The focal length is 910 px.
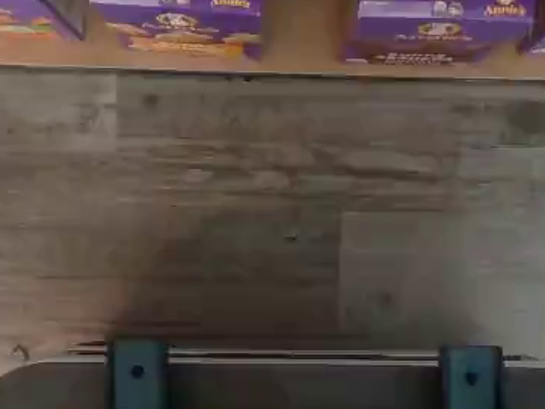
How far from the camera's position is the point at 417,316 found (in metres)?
1.001

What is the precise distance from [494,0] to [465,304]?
0.384 m

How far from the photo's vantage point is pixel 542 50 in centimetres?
90.7

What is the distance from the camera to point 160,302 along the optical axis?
1001 millimetres

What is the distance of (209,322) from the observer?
39.38 inches

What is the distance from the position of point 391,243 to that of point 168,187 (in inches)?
10.00

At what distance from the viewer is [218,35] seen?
0.822m

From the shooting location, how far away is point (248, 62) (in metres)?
0.932

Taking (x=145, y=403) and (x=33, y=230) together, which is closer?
(x=145, y=403)

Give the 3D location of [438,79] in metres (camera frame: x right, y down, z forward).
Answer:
(0.181, -0.136, 1.005)

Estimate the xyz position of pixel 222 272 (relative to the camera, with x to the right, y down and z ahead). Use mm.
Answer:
(-55, 75, 1002)

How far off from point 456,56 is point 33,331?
53.5 cm

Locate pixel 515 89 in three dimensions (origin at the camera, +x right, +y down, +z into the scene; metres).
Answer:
(0.264, -0.124, 1.007)

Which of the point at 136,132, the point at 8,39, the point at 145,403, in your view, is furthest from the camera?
the point at 136,132

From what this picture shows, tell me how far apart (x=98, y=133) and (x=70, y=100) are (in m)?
0.048

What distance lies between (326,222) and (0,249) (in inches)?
14.30

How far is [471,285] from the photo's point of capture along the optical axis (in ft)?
3.288

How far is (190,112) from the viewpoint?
1005mm

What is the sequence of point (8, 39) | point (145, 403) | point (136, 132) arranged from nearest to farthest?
point (145, 403) < point (8, 39) < point (136, 132)

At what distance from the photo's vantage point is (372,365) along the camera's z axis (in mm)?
677

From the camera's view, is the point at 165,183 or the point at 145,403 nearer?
the point at 145,403

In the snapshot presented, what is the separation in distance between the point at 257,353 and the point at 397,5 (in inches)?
11.77
